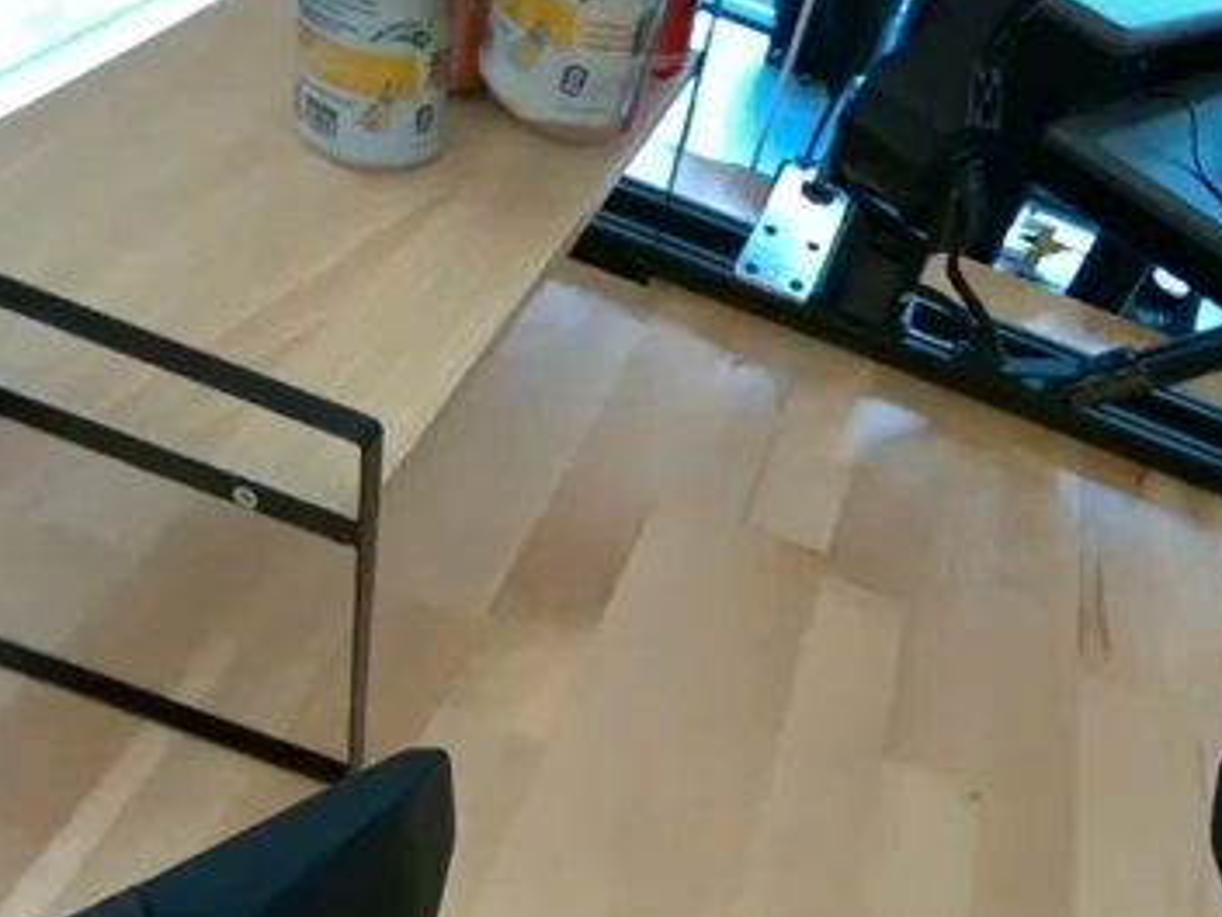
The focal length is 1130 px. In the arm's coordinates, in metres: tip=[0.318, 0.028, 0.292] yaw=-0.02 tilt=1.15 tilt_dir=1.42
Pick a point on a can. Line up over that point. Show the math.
Can: at (348, 64)
Spot straight below the gripper: below the picture
Gap right in the picture ≈ -0.126 m
Gap up in the picture ≈ 0.360 m
Picture right, in the arm's axes = (cos(yaw), sin(yaw)) = (cos(-0.02), sin(-0.02)) = (1.000, -0.020)
Picture up, in the arm's axes = (-sin(yaw), cos(yaw)) = (0.020, 1.000)
Move = gap right × picture right + gap up × picture up = -0.126 × (1.000, -0.020) + 0.360 × (0.020, 1.000) = (-0.119, 0.363) m
Goal = tip + move = (0.318, 0.028) + (-0.119, 0.363) = (0.199, 0.391) m
Length of the move = √((-0.119)² + 0.363²) = 0.382 m
Already lined up (within 0.02 m)? 0.382 ≥ 0.02, so no
